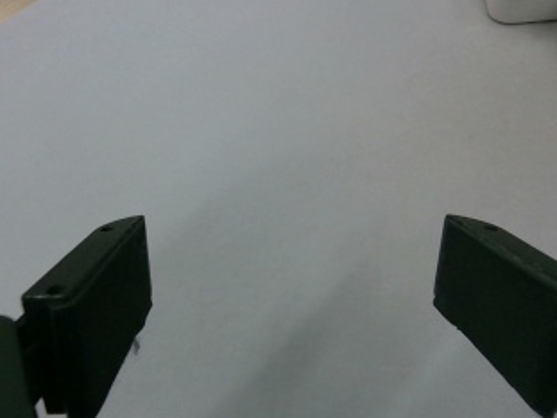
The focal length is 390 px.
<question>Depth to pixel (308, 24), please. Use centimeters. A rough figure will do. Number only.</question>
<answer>26</answer>
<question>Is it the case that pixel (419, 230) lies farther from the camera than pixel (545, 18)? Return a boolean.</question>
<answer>false</answer>
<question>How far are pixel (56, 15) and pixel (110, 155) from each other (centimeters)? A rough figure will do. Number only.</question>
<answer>18</answer>
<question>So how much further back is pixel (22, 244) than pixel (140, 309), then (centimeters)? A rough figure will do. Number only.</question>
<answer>11</answer>
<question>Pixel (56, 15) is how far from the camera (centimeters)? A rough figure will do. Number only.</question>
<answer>31</answer>
